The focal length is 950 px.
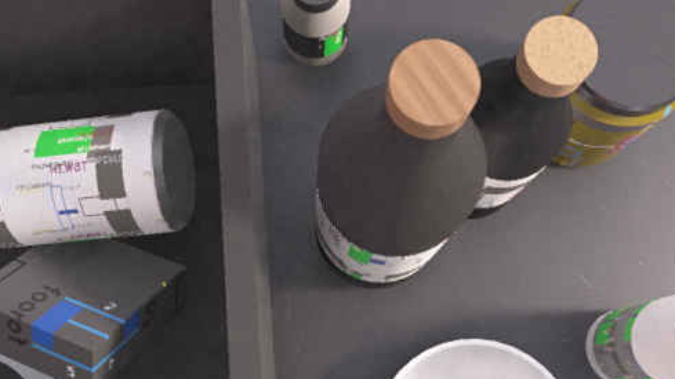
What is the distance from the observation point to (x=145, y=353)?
0.586m

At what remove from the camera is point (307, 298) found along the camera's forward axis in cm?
59.8

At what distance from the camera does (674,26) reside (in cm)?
51.0

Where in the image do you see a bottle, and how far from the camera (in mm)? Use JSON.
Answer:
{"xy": [668, 342], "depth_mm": 480}

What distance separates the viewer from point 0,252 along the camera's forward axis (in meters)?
0.596

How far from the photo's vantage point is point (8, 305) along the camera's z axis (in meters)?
0.472

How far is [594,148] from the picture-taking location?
56.7 cm

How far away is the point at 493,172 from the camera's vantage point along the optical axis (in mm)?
487

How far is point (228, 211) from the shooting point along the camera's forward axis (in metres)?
0.436
